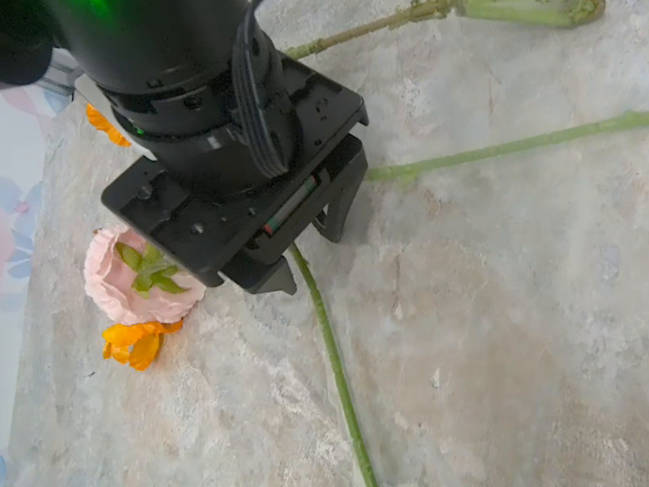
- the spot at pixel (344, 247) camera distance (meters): 0.328
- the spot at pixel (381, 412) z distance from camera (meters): 0.281
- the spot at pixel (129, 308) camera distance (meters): 0.414
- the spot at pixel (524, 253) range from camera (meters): 0.235
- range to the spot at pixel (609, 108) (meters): 0.215
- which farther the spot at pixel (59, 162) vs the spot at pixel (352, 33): spot at pixel (59, 162)
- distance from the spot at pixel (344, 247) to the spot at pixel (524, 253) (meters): 0.124
